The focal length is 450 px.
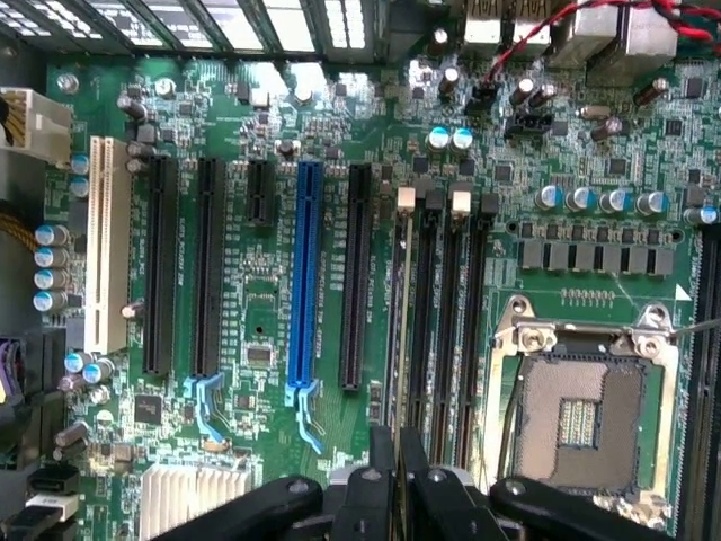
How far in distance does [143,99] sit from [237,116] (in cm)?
4.1

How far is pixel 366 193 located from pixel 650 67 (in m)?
0.112

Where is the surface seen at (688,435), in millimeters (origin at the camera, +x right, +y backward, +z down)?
(137, -182, 66)

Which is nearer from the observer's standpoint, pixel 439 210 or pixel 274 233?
pixel 439 210

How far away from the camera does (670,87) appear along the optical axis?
176 mm

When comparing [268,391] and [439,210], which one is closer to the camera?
[439,210]

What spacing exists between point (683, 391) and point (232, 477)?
19.1 centimetres

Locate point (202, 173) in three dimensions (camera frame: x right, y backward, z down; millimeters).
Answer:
(-63, -177, -41)

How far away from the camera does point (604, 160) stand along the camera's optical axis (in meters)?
0.179

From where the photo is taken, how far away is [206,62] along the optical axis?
0.603 ft

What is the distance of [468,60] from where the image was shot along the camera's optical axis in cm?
17.8

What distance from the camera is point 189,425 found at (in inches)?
7.51

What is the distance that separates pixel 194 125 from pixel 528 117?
136 mm

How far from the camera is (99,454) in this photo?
19.2 cm

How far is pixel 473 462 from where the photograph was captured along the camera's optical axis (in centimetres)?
18.5

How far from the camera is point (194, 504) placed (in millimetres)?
184

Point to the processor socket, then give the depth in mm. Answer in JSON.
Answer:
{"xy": [586, 411], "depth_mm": 182}

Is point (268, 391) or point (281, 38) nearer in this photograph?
point (281, 38)
